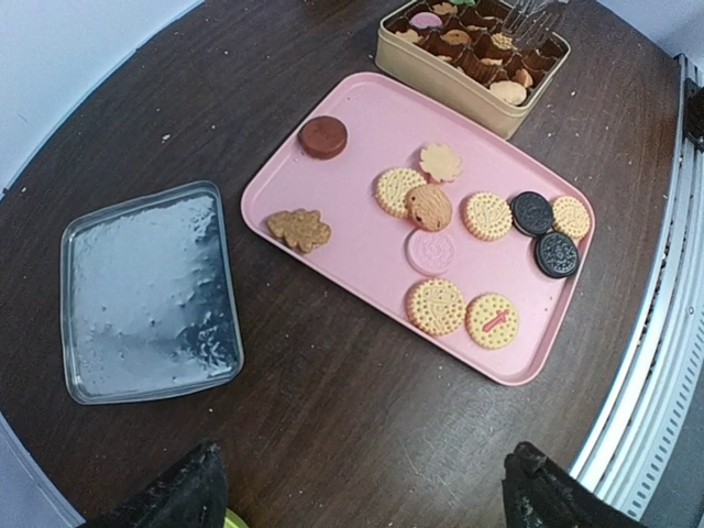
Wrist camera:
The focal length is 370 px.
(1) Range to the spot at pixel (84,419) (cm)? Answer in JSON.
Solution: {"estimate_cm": 26.3}
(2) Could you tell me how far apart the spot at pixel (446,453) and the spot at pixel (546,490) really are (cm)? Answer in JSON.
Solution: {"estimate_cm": 23.5}
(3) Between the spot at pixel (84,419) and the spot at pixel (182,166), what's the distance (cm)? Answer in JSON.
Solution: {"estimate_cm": 26.8}
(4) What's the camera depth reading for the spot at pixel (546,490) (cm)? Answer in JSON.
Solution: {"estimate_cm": 6.8}
